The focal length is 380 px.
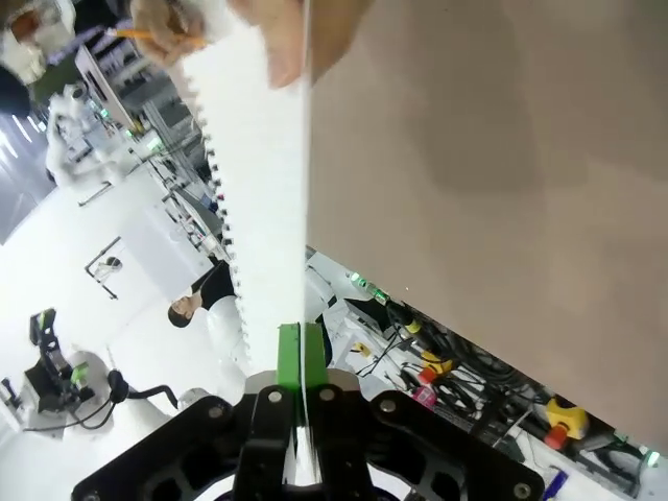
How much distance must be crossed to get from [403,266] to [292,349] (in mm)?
355

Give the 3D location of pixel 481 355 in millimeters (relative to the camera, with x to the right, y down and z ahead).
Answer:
(323, 211, 775)

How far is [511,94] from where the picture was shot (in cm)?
19.1

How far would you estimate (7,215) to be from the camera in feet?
7.22

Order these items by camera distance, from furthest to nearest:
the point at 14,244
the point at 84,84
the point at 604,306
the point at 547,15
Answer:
the point at 14,244 → the point at 84,84 → the point at 604,306 → the point at 547,15

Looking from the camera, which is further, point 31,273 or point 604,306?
point 31,273

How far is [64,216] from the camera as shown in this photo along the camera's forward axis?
2.15m

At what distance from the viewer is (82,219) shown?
2.19 meters

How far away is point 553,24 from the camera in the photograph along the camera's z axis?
13.8cm

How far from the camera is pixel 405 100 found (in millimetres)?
263

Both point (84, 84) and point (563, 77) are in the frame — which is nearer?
point (563, 77)

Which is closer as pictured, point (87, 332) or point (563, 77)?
point (563, 77)

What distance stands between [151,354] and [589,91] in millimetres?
2783

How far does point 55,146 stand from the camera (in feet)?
5.23

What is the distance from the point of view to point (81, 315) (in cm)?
223.9

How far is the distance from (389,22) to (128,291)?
2.61 meters

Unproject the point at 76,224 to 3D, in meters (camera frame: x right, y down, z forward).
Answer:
(-1.773, -0.236, 2.183)

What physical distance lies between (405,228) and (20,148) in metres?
3.27

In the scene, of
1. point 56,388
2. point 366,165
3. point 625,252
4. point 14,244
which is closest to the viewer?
point 625,252

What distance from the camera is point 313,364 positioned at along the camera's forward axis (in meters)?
0.12

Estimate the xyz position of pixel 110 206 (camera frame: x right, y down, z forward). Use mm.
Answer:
(-1527, -362, 2256)

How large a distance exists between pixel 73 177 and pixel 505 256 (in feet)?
7.30

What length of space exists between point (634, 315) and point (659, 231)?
84 mm
